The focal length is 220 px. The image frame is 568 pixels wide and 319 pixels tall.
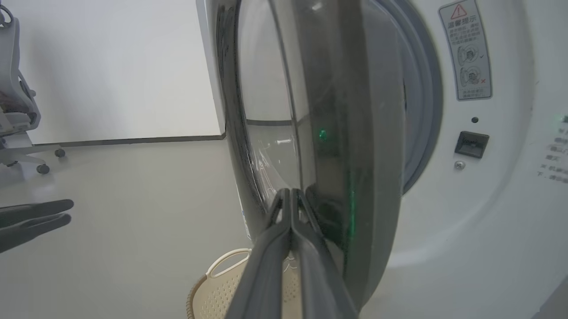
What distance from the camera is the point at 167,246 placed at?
691 mm

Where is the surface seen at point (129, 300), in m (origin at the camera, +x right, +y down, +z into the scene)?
(-0.392, 0.361, 0.534)

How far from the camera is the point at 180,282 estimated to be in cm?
57.2

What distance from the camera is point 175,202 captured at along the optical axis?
0.898 m

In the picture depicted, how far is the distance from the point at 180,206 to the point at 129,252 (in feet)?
0.759

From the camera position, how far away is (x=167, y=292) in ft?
1.791

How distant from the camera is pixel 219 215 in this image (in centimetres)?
80.1

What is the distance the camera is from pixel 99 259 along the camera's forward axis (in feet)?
2.163

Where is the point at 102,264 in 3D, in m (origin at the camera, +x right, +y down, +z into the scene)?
(-0.558, 0.325, 0.644)

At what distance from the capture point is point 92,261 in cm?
65.5

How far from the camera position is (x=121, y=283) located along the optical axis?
57.8 centimetres

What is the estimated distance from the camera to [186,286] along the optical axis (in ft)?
1.823

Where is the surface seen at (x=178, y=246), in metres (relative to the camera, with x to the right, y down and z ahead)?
(-0.333, 0.280, 0.683)
